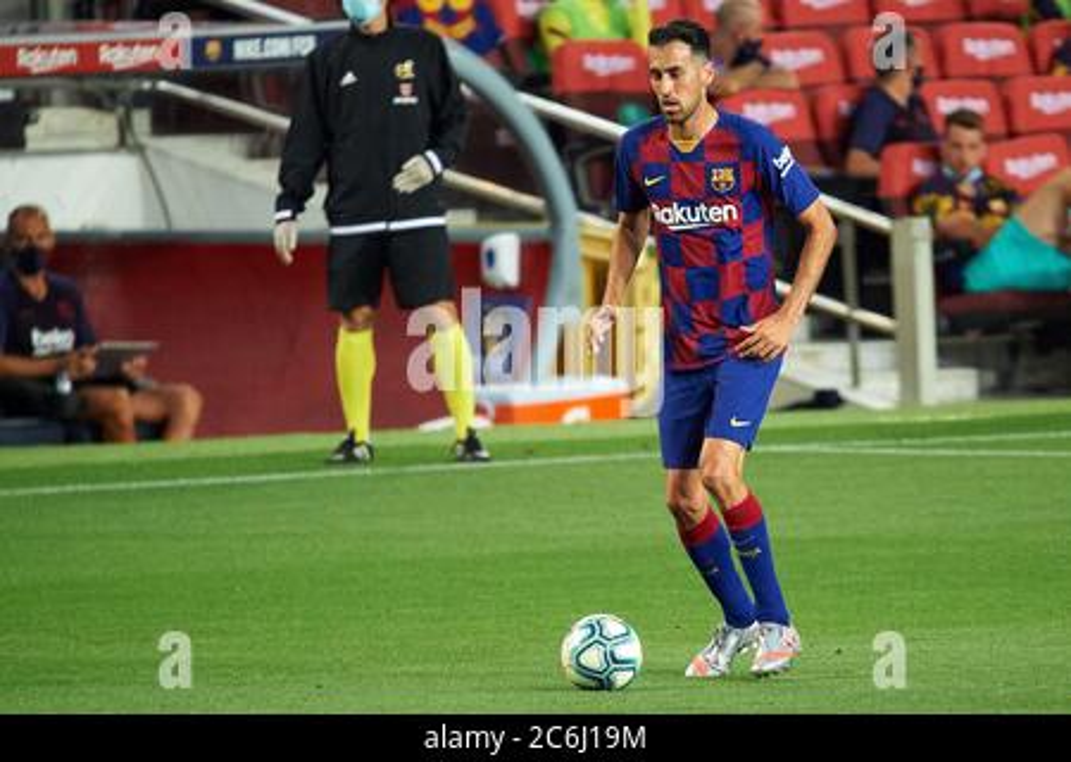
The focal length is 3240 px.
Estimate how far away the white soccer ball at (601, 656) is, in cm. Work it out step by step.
Opposite edges: (560, 651), (643, 651)
Real size ~ 24.0 cm
Size in the image = 643 - 560 = 83 px
Distance = focal length * real size / size in the image = 3240 * 24.0 / 83 = 936.9 cm
